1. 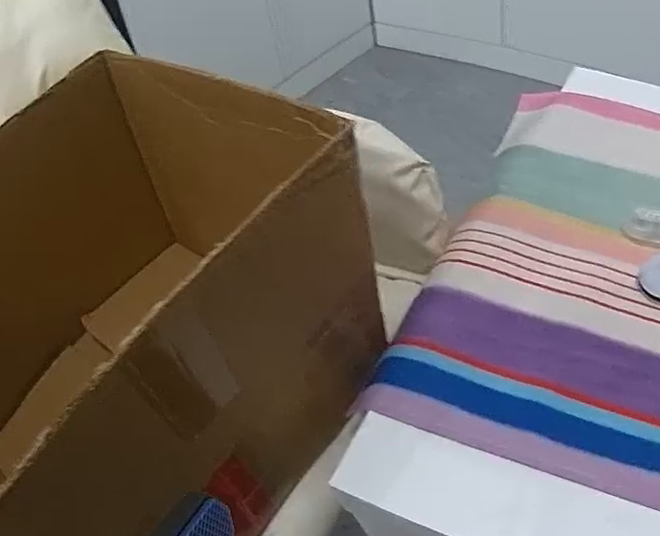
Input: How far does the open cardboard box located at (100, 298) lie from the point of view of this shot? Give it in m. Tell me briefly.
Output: I'd estimate 0.534 m.
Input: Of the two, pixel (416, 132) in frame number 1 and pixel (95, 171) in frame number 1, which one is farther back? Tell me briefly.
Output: I think pixel (416, 132) in frame number 1.
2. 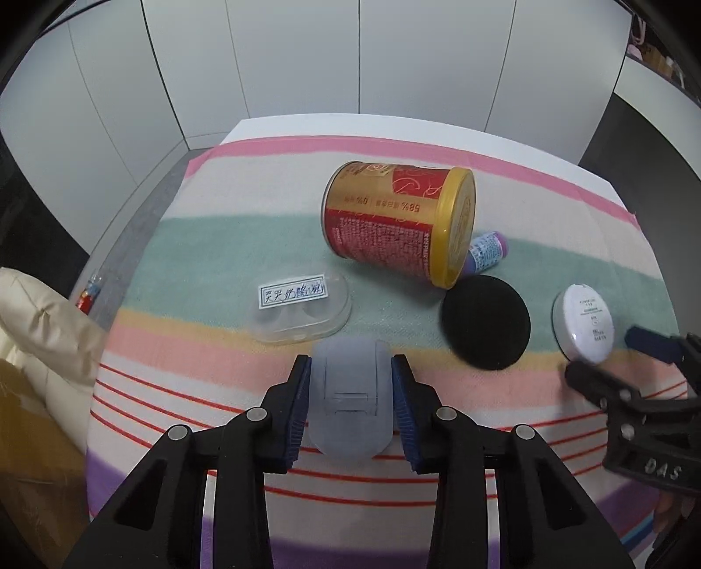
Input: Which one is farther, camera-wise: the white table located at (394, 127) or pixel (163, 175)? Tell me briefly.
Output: pixel (163, 175)
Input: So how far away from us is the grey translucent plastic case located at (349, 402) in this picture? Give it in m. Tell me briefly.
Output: 0.112 m from the camera.
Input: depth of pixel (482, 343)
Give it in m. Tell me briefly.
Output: The camera is 0.128 m from pixel (482, 343).
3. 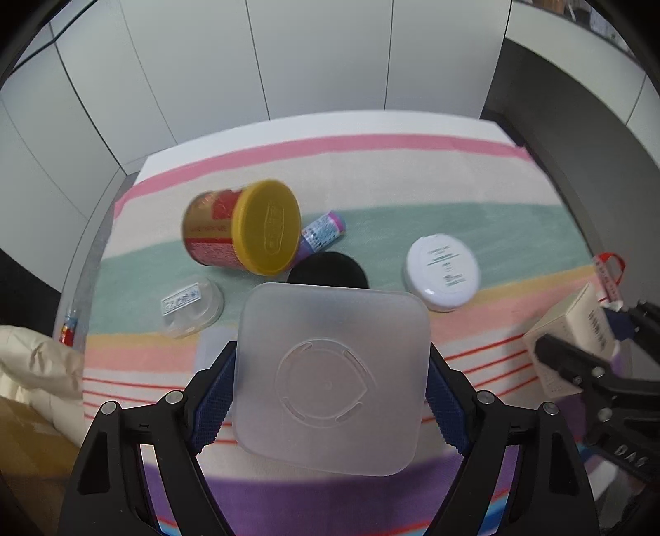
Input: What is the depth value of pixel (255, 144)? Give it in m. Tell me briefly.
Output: Roughly 0.252 m.
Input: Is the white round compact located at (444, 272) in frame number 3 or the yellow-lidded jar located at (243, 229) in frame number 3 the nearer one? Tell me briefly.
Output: It looks like the yellow-lidded jar is nearer.
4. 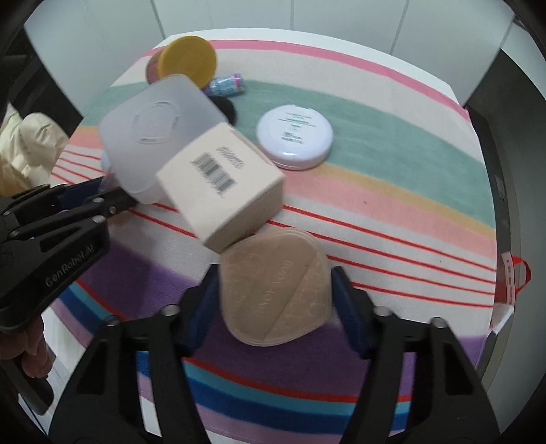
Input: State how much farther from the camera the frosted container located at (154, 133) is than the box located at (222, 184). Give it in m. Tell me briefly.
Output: By about 0.020 m.
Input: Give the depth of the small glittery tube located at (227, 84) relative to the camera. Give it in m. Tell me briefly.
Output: That's 0.164 m.
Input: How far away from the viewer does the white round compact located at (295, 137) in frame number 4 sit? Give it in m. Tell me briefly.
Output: The white round compact located at (295, 137) in frame number 4 sits about 0.140 m away.
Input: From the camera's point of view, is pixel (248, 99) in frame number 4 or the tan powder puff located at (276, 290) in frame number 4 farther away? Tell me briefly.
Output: Pixel (248, 99) in frame number 4, by depth.
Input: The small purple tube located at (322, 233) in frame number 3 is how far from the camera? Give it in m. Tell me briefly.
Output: Approximately 0.172 m.
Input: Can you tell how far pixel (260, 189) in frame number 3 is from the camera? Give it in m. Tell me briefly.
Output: Close to 0.126 m.
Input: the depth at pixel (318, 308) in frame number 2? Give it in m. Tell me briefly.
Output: 0.141 m.
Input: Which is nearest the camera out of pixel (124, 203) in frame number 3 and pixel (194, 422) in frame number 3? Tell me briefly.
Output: The closer one is pixel (194, 422) in frame number 3.
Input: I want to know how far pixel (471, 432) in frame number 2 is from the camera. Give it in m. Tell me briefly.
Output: Estimated at 0.066 m.
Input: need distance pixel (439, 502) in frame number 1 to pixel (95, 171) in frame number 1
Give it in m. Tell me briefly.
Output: Somewhere around 0.383 m.
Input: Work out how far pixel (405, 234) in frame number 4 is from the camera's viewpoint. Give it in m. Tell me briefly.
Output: I'd estimate 0.130 m.
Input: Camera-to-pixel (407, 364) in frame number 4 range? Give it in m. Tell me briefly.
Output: Somewhere near 0.097 m.
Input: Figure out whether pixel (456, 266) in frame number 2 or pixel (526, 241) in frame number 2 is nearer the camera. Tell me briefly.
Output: That would be pixel (456, 266) in frame number 2.
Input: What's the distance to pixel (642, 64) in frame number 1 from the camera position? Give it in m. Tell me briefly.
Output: That's 1.191 m.
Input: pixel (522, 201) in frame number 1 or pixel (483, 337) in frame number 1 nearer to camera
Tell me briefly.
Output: Going with pixel (483, 337) in frame number 1.
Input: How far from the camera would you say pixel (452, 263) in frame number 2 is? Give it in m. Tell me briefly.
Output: Estimated at 0.114 m.
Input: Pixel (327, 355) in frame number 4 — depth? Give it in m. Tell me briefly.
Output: Estimated at 0.106 m.
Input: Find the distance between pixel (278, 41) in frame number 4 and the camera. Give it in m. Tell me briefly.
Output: That's 0.224 m.
